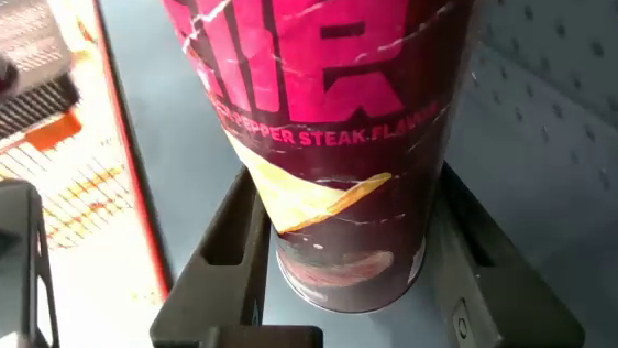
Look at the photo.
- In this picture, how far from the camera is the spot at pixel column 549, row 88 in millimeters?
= 227
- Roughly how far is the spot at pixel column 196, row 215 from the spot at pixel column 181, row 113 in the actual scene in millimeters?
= 117
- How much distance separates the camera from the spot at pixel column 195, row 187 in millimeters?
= 298
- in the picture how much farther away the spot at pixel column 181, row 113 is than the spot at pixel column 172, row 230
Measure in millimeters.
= 68
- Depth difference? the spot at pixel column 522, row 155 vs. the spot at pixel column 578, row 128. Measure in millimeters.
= 38
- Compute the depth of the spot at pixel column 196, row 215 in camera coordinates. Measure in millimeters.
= 283
